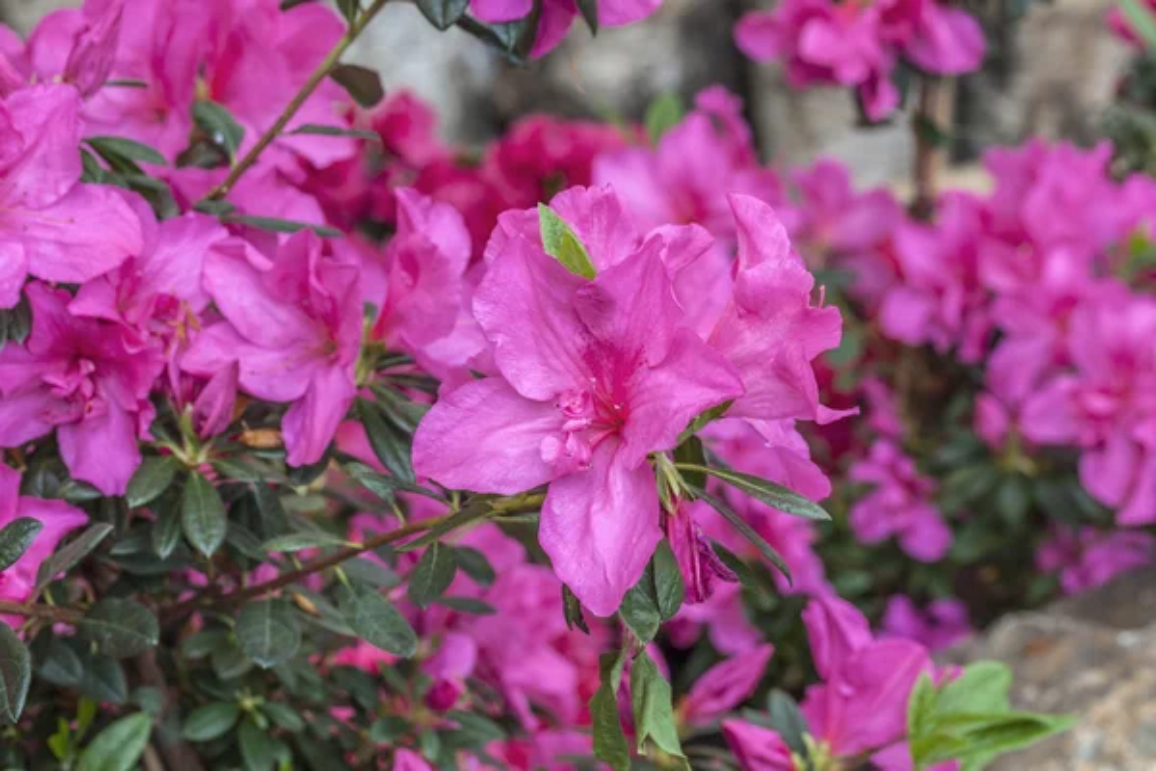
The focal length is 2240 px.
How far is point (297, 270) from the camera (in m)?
0.47
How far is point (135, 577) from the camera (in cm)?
49.8
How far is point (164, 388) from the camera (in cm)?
47.4
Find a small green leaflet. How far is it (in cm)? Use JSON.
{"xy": [563, 243], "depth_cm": 39.8}
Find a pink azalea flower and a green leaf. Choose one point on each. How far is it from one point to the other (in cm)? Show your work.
Pink azalea flower: at (577, 396), depth ~ 40.3 cm
Green leaf: at (763, 492), depth ~ 40.8 cm
Offset across the image ~ 3.8 cm
Depth offset = 40.8 - 40.3 = 0.5 cm
Total distance = sqrt(offset across the image**2 + depth offset**2) = sqrt(3.8**2 + 0.5**2) = 3.8 cm
